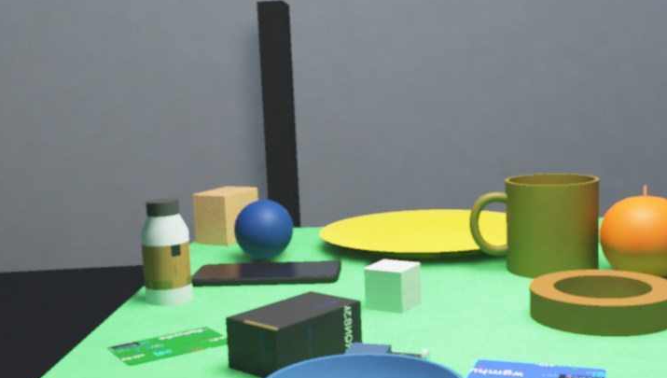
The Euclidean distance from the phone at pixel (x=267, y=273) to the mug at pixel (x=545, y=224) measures 0.27 meters.
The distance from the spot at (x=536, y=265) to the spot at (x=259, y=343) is 0.34 meters.
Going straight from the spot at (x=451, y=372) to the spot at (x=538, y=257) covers 0.34 meters.
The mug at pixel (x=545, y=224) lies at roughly 0.81 meters from the camera.
